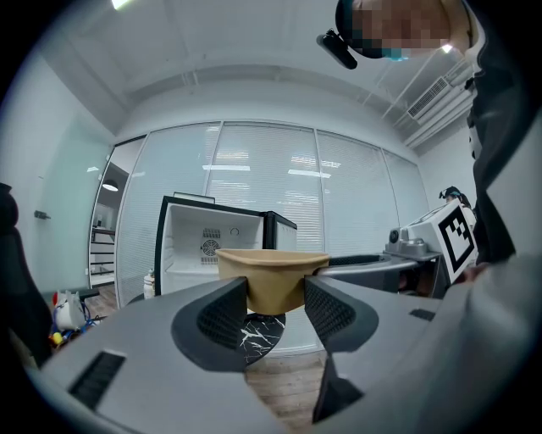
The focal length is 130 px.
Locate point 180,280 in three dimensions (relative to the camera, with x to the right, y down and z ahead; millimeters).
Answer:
(-438, 307, 490)

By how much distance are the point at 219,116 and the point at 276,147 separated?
827 millimetres

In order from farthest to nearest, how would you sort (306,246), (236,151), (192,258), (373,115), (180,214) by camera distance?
(373,115)
(236,151)
(306,246)
(192,258)
(180,214)

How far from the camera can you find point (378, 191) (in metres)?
1.281

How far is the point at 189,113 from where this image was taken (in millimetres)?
1214

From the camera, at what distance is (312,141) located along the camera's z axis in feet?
4.242

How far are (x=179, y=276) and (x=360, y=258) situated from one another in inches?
27.27

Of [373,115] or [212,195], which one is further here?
[373,115]

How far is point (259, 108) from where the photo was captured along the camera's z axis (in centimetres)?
130.3

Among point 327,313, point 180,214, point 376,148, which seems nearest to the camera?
point 327,313

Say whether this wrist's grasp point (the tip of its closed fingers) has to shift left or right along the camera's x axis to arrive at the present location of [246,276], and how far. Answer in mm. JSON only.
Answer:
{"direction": "left", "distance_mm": 29}

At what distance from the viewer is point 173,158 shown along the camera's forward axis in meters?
1.107

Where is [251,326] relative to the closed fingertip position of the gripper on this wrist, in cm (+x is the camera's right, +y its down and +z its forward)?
(-9.4, 39.6, 31.1)

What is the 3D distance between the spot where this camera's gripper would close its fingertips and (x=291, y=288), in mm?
19

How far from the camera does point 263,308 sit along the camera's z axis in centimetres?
8.8

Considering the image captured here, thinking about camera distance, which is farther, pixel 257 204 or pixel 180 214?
pixel 257 204

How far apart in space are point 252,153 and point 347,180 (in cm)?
103.8

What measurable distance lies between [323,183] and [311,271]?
124.8 cm

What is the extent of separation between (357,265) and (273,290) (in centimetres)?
7.9

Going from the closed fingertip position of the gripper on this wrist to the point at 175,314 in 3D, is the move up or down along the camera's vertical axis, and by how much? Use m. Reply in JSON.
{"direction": "up", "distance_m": 0.019}

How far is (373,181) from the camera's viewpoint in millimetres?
1298

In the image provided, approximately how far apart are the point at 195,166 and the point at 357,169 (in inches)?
70.30

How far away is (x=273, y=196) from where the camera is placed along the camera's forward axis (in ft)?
3.700

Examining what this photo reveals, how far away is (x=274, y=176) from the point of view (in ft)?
3.828

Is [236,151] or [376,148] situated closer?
[236,151]

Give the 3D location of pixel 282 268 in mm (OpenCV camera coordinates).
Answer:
(7, 38, 89)

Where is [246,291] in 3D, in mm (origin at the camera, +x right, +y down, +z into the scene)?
(-21, 61, 94)
